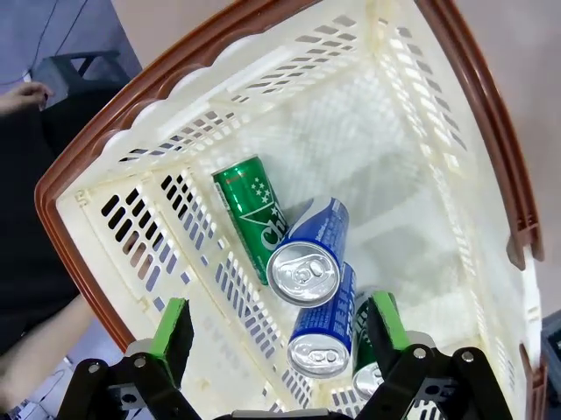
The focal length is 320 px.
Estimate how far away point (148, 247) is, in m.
0.246
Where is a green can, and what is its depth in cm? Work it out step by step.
Pixel: (249, 219)
Edge pixels: (237, 230), (280, 212)
Size in the image = √((280 − 237)² + (230 − 212)²) = 47 px
Actual size ≈ 4.7 cm
Distance = focal length × actual size ÷ size in the image = 320 × 4.7 ÷ 47 = 32.0 cm
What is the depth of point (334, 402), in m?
0.369
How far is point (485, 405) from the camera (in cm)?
6.5
